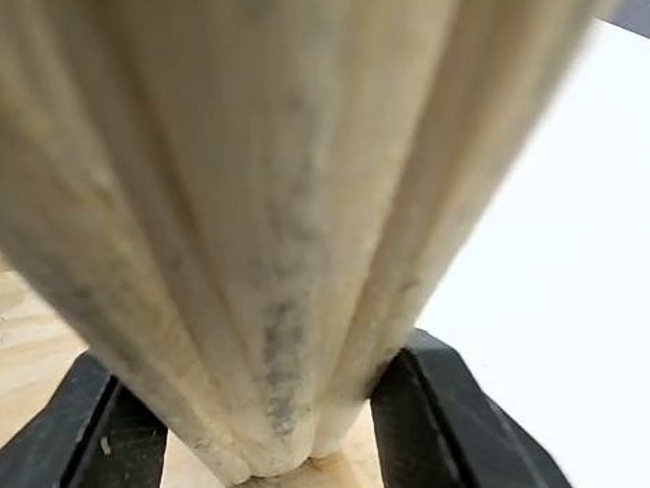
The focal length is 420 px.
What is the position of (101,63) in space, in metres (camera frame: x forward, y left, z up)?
(0.044, 0.023, 0.018)

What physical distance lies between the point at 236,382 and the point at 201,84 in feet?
0.135

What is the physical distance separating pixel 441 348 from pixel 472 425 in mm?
14

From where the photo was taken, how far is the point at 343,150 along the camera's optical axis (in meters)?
0.051

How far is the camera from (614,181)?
21.9cm

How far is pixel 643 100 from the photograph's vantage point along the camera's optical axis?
0.257 metres

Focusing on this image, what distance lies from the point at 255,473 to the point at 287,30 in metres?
0.099

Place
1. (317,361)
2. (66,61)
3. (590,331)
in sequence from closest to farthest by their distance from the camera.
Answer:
(66,61) < (317,361) < (590,331)

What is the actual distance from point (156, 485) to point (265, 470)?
36mm

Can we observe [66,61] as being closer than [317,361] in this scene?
Yes

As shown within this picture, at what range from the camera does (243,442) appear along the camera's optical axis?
78 mm

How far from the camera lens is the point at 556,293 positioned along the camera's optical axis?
0.180 meters

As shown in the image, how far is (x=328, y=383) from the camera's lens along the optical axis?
69mm

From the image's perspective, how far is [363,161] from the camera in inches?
2.06

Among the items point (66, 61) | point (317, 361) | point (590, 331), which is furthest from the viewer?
point (590, 331)

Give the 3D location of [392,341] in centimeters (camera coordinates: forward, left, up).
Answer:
(6.7, -1.1, -1.5)

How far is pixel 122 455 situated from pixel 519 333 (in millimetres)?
151

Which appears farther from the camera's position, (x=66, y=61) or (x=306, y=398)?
(x=306, y=398)

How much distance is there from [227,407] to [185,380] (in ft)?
0.035

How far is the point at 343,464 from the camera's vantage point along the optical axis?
0.112 metres

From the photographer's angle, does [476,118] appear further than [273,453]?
No

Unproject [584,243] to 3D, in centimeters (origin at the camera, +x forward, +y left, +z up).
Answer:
(19.6, -10.8, -0.1)

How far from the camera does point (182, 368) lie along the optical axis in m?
0.060
